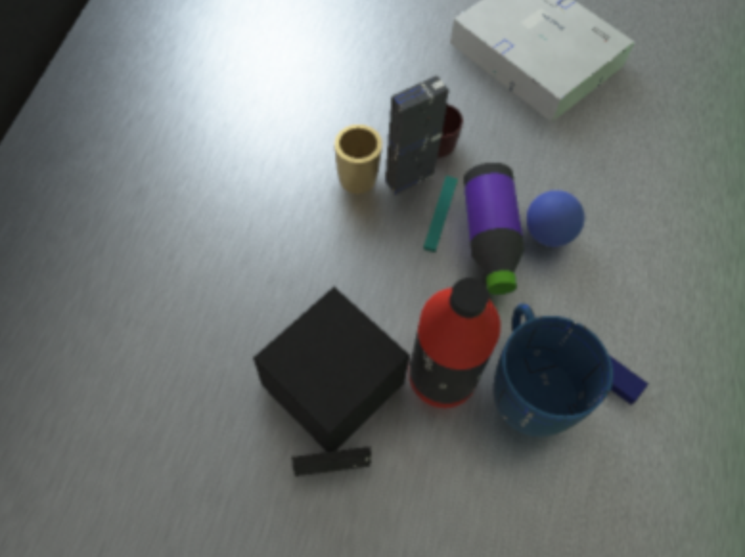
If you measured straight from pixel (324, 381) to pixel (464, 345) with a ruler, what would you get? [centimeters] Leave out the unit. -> 13.4
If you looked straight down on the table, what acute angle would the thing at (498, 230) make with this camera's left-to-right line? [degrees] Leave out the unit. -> 88
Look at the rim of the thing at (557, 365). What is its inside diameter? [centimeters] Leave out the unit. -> 9.3
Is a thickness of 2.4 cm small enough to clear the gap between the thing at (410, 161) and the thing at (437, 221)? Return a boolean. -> false
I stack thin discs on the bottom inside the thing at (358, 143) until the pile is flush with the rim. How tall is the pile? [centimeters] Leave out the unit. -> 5.9
